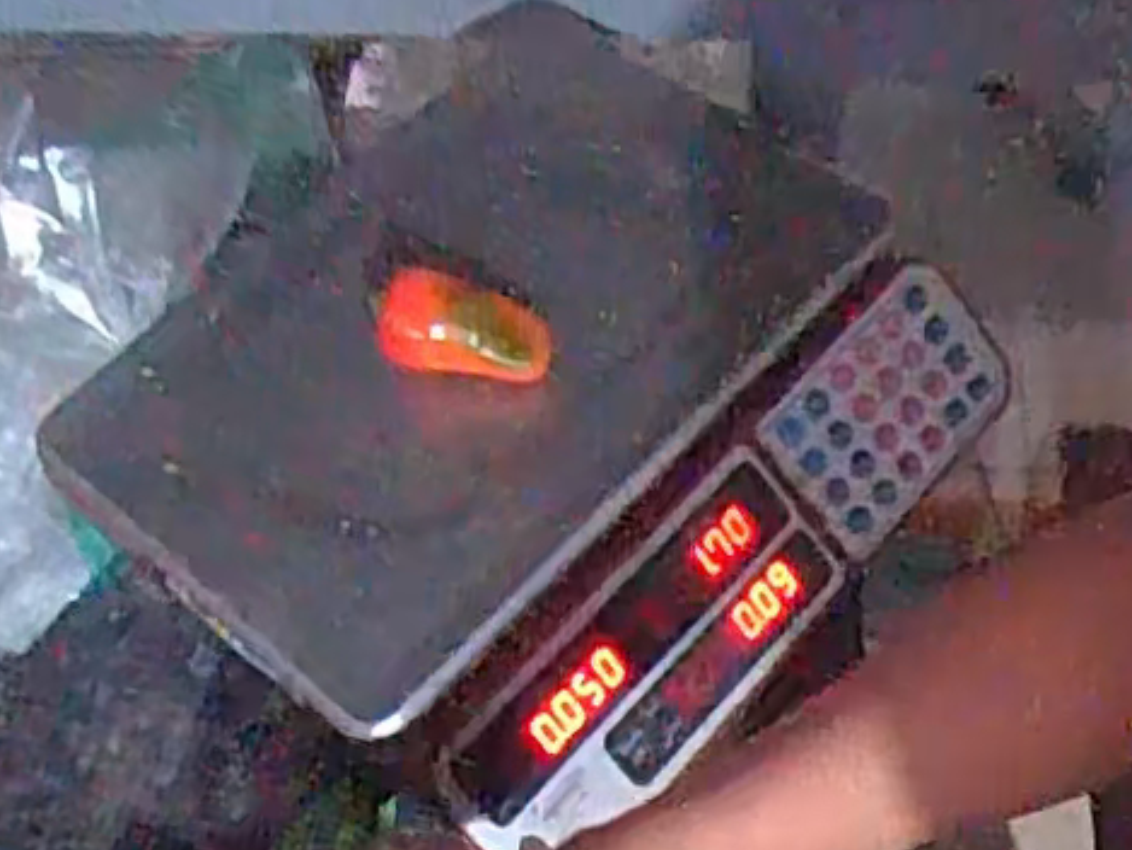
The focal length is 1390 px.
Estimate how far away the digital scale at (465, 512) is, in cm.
62.6
